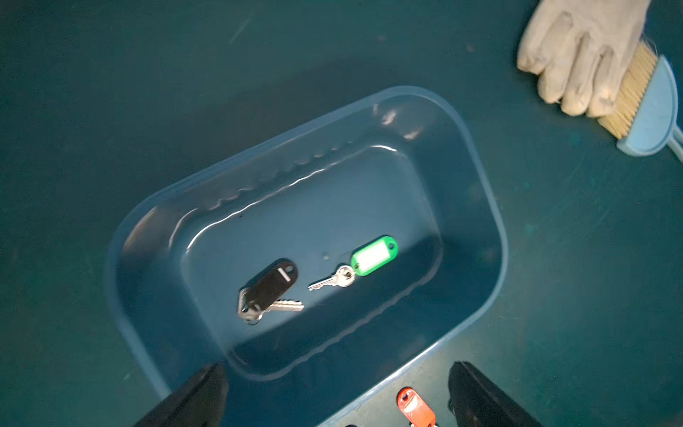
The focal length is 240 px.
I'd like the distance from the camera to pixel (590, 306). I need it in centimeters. 28.6 cm
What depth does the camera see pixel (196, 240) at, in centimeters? 19.2 cm
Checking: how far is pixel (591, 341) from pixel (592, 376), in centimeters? 4.1 cm
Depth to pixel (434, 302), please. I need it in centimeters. 21.5 cm
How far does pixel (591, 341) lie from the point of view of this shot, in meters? 0.288 m
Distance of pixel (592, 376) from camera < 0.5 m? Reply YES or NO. YES
